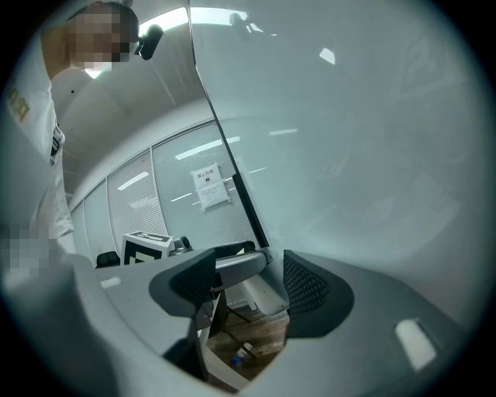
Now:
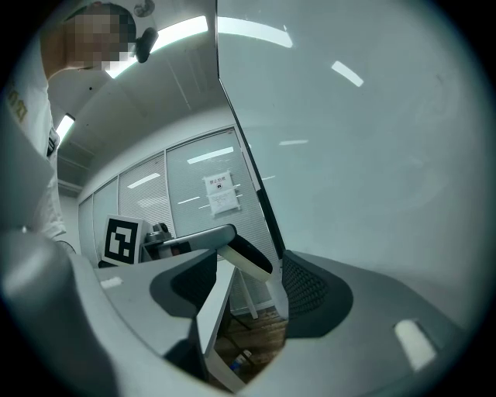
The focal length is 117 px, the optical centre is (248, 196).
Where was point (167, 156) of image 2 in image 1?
[153, 153]
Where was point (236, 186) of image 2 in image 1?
[227, 179]
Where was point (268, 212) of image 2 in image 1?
[246, 199]
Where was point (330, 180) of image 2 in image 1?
[290, 139]
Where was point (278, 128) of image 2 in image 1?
[237, 98]
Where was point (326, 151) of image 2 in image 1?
[279, 102]
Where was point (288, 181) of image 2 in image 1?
[254, 157]
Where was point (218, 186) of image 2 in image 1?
[207, 179]
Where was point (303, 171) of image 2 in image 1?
[263, 140]
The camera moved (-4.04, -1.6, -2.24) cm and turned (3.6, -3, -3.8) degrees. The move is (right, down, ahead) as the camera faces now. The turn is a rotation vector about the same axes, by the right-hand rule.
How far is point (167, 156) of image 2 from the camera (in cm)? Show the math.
Same point in image 1: (153, 153)
Lens distortion: too large to triangulate
Depth by eye ≈ 141.0 cm
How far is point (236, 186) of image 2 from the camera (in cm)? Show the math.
Same point in image 1: (227, 179)
Lens distortion: small
Corrected for the turn = (227, 179) rotated by (-3.6, 3, 3.8) degrees = (234, 185)
Parallax in x = 234 - 236 = -2 px, too small to triangulate
Depth by eye ≈ 133.6 cm
